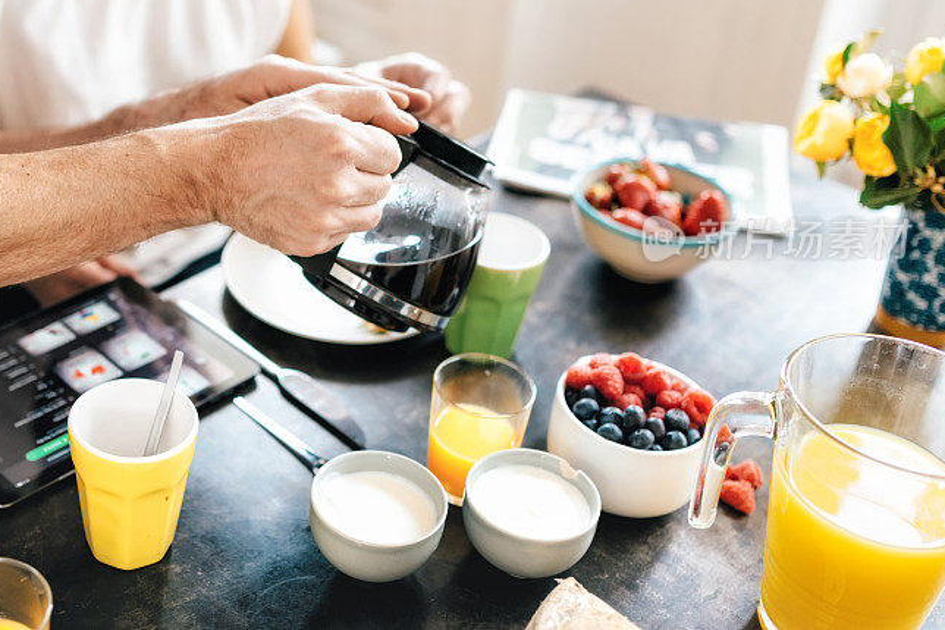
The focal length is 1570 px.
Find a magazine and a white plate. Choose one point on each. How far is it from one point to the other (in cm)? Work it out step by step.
Magazine: at (639, 132), depth ≈ 146.0 cm
White plate: at (291, 295), depth ≈ 115.3 cm
Difference across the image ≈ 33.6 cm
Depth difference = 146.0 - 115.3 = 30.7 cm
Straight-line distance = sqrt(difference across the image^2 + depth difference^2) = sqrt(33.6^2 + 30.7^2) = 45.5 cm
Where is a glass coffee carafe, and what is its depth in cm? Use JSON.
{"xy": [413, 240], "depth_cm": 97.5}
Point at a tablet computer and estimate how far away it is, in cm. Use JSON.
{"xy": [47, 375], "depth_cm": 103.8}
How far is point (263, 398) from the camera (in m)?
1.053
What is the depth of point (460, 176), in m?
0.970
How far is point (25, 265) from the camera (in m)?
0.950
